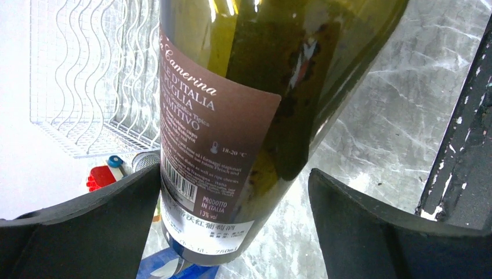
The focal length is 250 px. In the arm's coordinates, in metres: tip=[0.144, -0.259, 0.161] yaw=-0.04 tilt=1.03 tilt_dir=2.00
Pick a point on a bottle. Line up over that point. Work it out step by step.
Bottle: pixel (265, 62)
Where the gripper would land: (235, 170)
Gap right in the picture ≈ 0.059 m
Gap up in the picture ≈ 0.039 m
Picture right, in the arm's axes = (cos(yaw), sin(yaw)) = (cos(-0.04), sin(-0.04)) = (0.999, -0.040)
Picture up, in the arm's axes = (-sin(yaw), cos(yaw)) = (0.040, 0.999)
Move = gap right × picture right + gap up × picture up = 0.059 × (0.999, -0.040) + 0.039 × (0.040, 0.999) = (0.061, 0.037) m
Target = tip + move = (0.144, -0.259) + (0.061, 0.037) = (0.205, -0.222) m
Distance to move = √(0.061² + 0.037²) = 0.071 m
Lined up before moving (within 0.02 m)? 0.071 ≥ 0.02, so no
